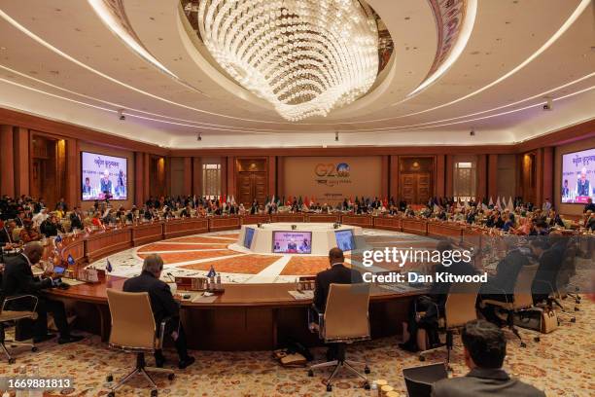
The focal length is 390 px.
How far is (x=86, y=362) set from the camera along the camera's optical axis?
3.90 metres

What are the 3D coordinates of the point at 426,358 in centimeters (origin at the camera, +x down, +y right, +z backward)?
(165, 133, -402)

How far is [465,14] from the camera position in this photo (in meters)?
6.39

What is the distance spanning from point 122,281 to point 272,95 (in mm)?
5031

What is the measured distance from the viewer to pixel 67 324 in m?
4.48

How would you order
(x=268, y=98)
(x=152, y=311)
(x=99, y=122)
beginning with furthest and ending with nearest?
(x=99, y=122)
(x=268, y=98)
(x=152, y=311)

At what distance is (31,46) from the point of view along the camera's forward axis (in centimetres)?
746

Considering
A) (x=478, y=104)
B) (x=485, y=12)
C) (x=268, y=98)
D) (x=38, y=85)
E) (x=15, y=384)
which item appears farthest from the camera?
(x=478, y=104)

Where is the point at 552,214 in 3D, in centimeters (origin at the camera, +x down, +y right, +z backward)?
(46, 730, -1114)

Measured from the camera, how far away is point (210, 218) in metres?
15.2

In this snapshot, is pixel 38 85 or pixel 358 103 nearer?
pixel 38 85

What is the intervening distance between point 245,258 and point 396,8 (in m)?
6.37

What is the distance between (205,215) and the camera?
1522cm

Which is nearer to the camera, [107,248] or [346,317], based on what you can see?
[346,317]

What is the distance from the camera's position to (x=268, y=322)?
4176 millimetres

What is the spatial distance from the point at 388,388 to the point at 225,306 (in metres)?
1.90

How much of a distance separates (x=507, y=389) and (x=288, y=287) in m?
3.16

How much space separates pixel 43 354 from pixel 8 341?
0.56m

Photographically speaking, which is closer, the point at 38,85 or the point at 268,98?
the point at 268,98

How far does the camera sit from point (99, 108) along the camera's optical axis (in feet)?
44.9

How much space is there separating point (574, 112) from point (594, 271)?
844cm

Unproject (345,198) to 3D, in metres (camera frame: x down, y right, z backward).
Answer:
(0.03, 2.58, -20.91)

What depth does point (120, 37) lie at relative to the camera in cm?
715
